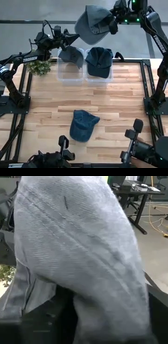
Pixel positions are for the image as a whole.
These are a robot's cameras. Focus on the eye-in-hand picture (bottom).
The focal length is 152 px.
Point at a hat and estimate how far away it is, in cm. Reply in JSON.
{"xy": [83, 246], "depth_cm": 7.2}
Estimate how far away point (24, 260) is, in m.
0.082
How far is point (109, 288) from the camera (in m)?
0.073
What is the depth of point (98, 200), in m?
0.076
